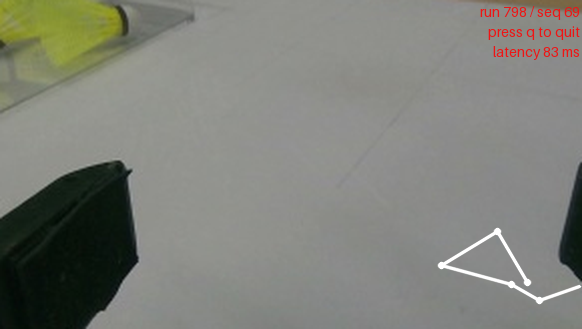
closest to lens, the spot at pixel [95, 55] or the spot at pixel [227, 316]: The spot at pixel [227, 316]
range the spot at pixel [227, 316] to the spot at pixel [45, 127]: 20.8 centimetres
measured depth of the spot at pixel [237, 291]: 17.5 centimetres
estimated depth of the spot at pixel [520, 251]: 17.5 centimetres
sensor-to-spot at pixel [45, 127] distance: 29.7 centimetres
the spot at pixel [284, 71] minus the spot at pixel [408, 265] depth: 14.8 centimetres
